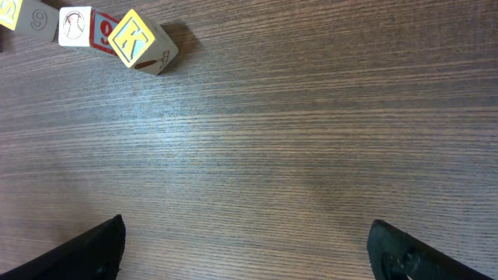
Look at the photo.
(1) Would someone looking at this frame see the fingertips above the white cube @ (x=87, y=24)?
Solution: No.
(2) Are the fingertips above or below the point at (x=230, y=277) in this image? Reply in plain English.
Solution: The fingertips appear above the point at (x=230, y=277) in the image.
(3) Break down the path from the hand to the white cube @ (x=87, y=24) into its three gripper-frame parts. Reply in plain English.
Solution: To land the fingertips on the white cube @ (x=87, y=24), translate the gripper 11.8 cm left, 7.2 cm up and 13.0 cm forward.
